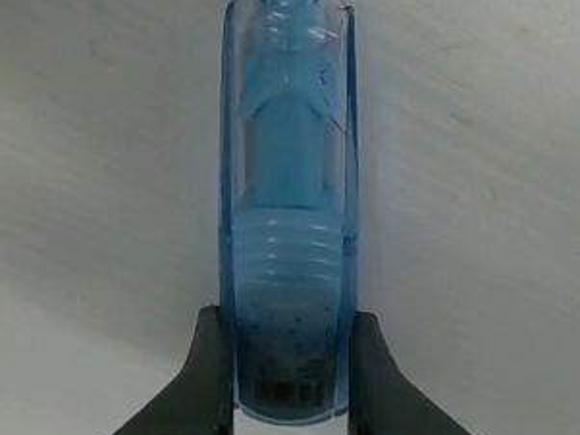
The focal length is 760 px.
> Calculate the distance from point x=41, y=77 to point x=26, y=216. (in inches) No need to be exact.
~1 inch
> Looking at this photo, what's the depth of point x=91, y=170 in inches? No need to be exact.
~6 inches
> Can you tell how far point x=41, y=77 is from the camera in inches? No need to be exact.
~5 inches
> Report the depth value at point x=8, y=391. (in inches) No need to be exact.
~7 inches
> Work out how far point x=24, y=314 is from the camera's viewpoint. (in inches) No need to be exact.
~6 inches
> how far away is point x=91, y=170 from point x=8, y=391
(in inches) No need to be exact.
~2 inches
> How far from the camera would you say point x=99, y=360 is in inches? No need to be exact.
~6 inches
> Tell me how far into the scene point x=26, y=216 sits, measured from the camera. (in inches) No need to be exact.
~6 inches
